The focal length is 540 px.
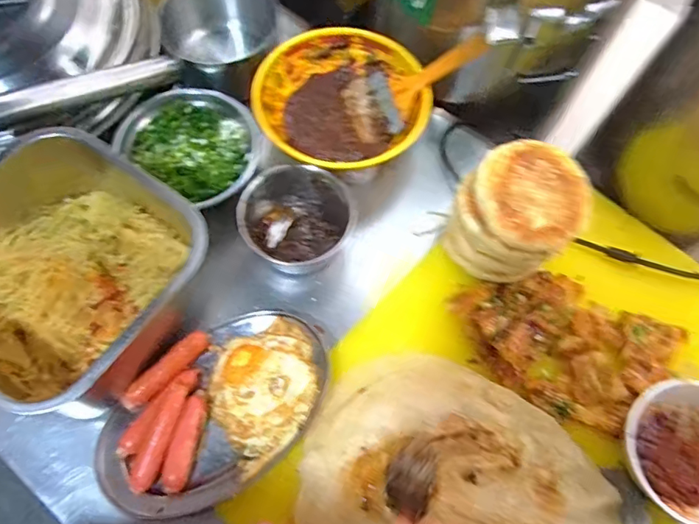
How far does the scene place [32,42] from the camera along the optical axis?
0.601m

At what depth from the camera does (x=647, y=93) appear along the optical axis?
626 mm

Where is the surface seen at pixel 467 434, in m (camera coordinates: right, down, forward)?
(0.114, 0.169, 0.528)

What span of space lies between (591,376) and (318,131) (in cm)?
40.2

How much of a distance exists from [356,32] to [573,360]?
18.01 inches

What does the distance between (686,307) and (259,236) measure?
18.76 inches

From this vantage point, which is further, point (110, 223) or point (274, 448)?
point (110, 223)

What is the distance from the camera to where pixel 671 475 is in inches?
20.60

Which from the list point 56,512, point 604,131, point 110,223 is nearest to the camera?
point 56,512

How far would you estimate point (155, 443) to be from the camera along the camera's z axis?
1.590ft

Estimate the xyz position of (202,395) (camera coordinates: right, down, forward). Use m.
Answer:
(-0.150, 0.136, 0.534)

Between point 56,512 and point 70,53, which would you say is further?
point 70,53

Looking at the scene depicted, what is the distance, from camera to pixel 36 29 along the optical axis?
60.8 cm

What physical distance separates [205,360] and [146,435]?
3.75 inches

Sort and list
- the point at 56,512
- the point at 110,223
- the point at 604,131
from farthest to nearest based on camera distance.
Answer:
the point at 604,131
the point at 110,223
the point at 56,512

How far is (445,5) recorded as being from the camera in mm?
644

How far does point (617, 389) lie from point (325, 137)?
0.415 metres

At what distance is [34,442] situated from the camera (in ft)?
1.657

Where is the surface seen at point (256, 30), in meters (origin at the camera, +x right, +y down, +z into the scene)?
(-0.119, -0.294, 0.681)

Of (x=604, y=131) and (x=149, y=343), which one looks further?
(x=604, y=131)

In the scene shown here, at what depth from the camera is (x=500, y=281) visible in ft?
1.939

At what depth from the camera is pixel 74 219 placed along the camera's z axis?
0.565m

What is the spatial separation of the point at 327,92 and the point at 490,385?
1.290 feet
